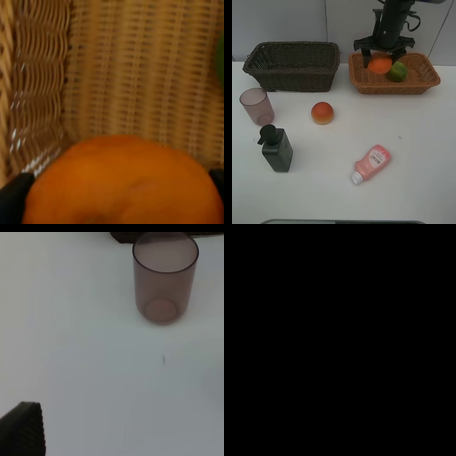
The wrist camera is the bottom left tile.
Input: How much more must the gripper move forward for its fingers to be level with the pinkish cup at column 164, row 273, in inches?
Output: 9.5
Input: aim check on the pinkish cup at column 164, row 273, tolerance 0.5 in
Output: no
